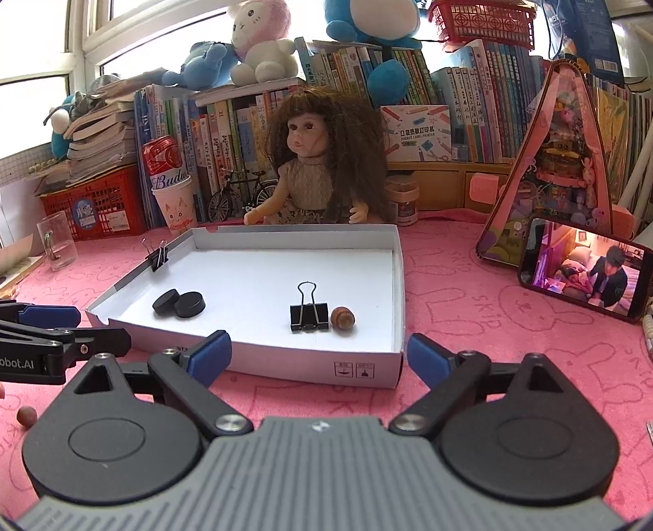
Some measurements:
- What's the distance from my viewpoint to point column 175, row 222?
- About 519 mm from the camera.
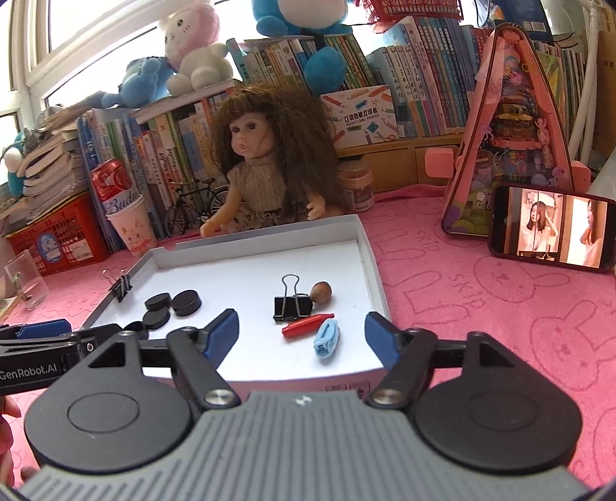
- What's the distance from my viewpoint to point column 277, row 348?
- About 228 mm from the camera.
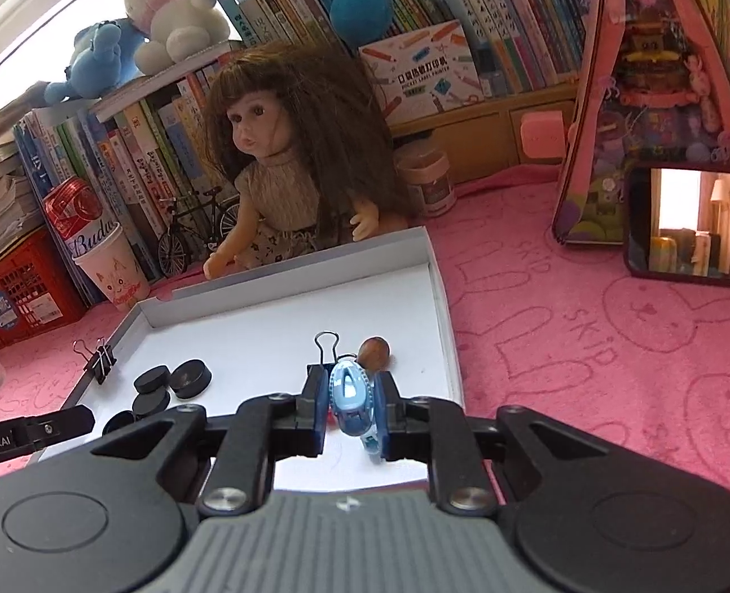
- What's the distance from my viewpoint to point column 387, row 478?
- About 203 mm from the camera.
